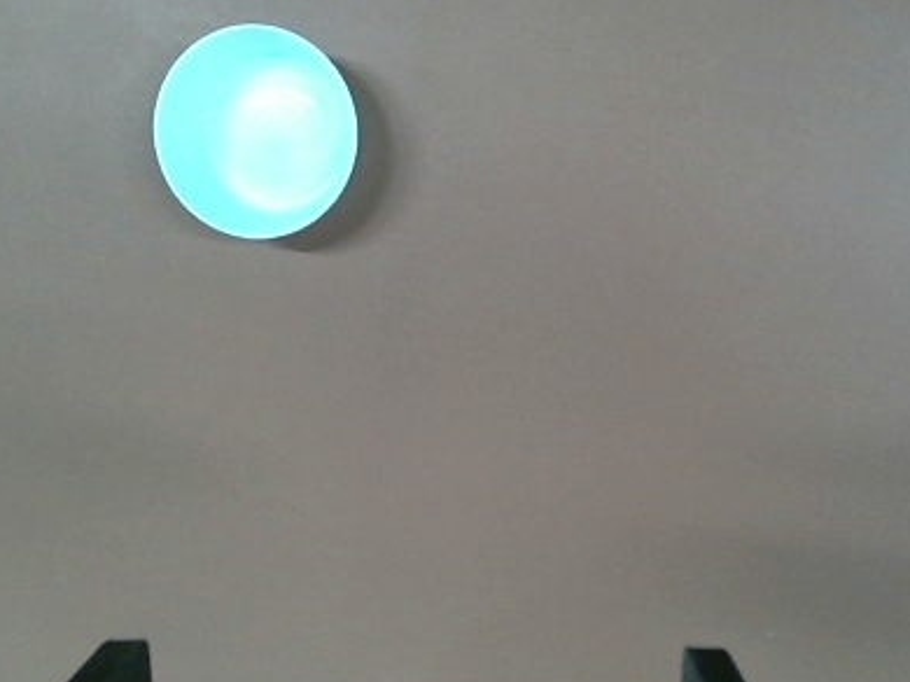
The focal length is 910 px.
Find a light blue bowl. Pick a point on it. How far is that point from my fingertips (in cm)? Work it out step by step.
Where the fingertips would meet: at (424, 666), depth ≈ 16.4 cm
Light blue bowl: at (253, 124), depth ≈ 55.3 cm
Forward = object depth - fingertip depth = 55.3 - 16.4 = 38.9 cm
Right of the fingertips ≈ -13.1 cm
Down from the fingertips ≈ -19.0 cm
Distance = √(forward² + right² + down²) = √(38.9² + (-13.1)² + (-19.0)²) = 45.2 cm
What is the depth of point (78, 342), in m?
0.592
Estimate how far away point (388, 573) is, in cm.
59.9
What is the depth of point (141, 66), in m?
0.558
